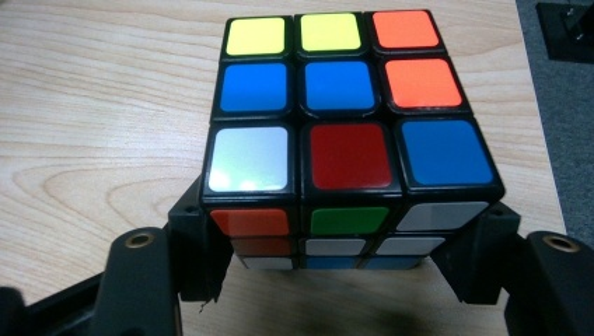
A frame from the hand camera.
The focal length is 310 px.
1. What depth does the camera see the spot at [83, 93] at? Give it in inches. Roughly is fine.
It's about 6 in away.
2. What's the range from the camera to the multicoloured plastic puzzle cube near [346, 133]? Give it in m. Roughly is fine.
I'd estimate 0.06 m.
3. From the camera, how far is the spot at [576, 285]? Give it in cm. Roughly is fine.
I'd say 5 cm.
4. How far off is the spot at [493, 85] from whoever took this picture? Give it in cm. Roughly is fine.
About 14 cm from the camera.
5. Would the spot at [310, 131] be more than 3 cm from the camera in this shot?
Yes.
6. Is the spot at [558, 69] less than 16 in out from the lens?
No.
